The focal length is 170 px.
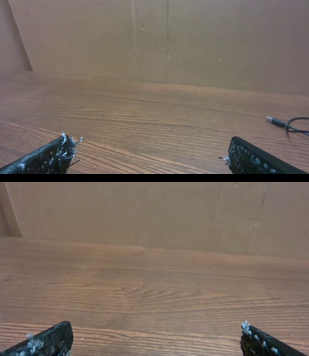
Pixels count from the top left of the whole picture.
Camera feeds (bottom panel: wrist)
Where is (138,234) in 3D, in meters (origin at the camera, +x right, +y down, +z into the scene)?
(-0.057, -0.121, 0.618)

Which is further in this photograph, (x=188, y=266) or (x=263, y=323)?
(x=188, y=266)

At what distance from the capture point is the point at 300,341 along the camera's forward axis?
11.67 inches

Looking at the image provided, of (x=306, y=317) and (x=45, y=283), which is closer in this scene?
(x=306, y=317)

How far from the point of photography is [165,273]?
474 mm

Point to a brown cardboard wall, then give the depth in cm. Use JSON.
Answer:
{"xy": [159, 207], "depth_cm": 56.9}

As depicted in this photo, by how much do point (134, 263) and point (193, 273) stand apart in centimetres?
17.5

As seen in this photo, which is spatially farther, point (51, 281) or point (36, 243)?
point (36, 243)

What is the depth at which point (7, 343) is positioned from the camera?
27.2 centimetres

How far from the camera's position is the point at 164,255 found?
57.2cm

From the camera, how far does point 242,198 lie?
54.0 cm

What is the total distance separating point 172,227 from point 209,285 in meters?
0.260

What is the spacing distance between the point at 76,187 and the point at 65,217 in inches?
4.39

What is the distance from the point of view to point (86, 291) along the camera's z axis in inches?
15.42

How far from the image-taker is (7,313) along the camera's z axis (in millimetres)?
324

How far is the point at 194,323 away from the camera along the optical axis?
1.058 feet

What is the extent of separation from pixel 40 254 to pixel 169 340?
0.481 meters

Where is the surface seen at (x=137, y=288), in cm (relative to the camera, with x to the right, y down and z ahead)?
(-4.1, 4.6, 41.2)
